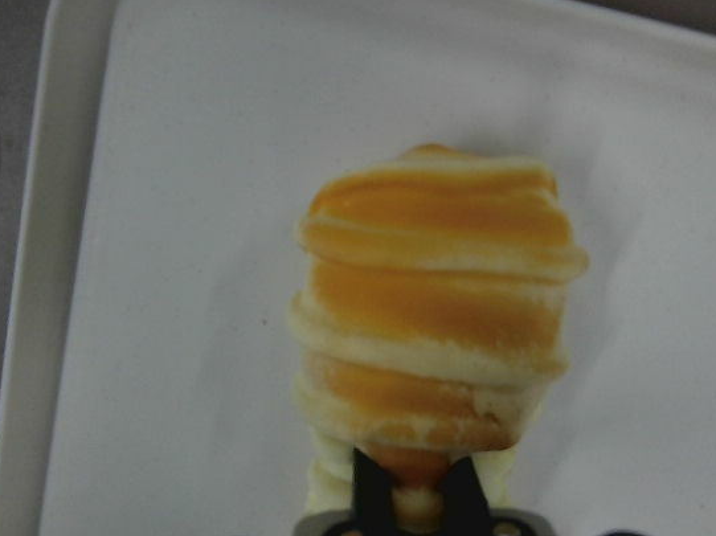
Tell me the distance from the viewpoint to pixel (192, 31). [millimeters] 156 millimeters
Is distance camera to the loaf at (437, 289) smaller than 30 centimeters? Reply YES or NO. YES
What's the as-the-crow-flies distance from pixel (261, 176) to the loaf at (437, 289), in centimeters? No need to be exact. 6 centimeters
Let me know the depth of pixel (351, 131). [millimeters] 159 millimeters
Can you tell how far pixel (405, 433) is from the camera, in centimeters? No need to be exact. 13 centimeters
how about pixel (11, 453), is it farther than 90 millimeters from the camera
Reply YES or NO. YES
